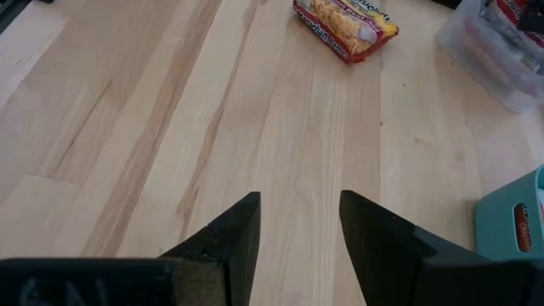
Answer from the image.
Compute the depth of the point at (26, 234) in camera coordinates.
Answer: 20.8 cm
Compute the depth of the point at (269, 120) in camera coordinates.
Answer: 30.1 cm
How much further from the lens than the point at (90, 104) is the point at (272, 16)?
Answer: 11.0 cm
